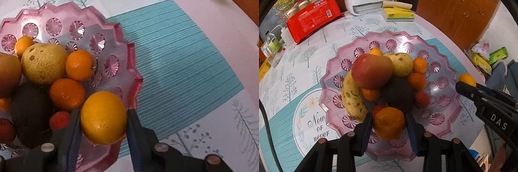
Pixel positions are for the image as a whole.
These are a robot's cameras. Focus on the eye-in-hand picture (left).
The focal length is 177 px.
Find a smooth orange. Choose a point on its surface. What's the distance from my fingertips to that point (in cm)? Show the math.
Where the fingertips would meet: at (105, 116), depth ≈ 12.9 cm
Smooth orange: at (104, 118), depth ≈ 10.1 cm
Ahead = object depth - fingertip depth = 10.1 - 12.9 = -2.8 cm
Right of the fingertips ≈ -0.1 cm
Down from the fingertips ≈ -0.7 cm
Distance = √(ahead² + right² + down²) = √((-2.8)² + (-0.1)² + (-0.7)²) = 2.9 cm
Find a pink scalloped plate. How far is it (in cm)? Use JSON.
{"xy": [132, 54], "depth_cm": 19.0}
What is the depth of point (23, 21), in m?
0.27
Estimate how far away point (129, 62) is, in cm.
19.0
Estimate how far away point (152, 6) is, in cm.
32.8
